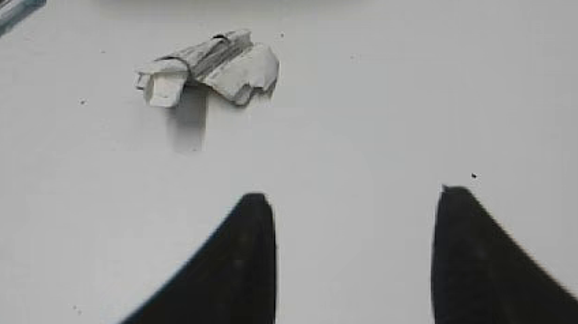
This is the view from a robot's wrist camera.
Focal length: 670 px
Query: Gripper needs to go left or right to reach the paper at (239, 67)?
Result: left
Query: how far forward must the claw go to be level with the paper at (239, 67)
Measure in cm.
Result: 30.3 centimetres
